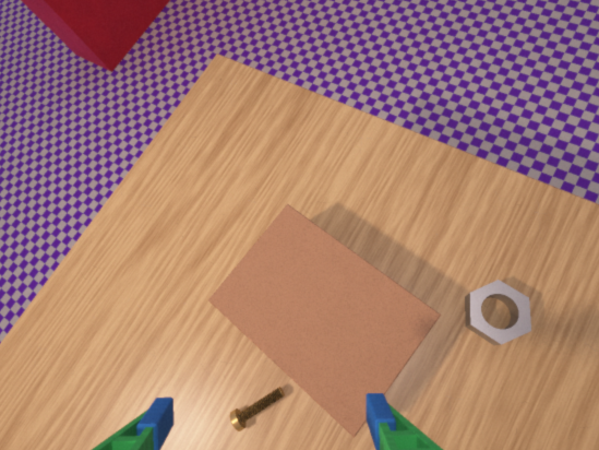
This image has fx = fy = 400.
Question: Find the distance between the box near [324, 316] and the camera. (Unit: inches)
Answer: 10.6

Question: How far back from the lens is the bolt near [254, 409]? (Unit: inches)
Answer: 11.8

Question: How far back from the lens is the nut near [513, 305]? (Unit: inches)
Answer: 11.2

Question: How far off is the spot at pixel [513, 262] from whoever took this picture? (Unit: inches)
Answer: 12.1

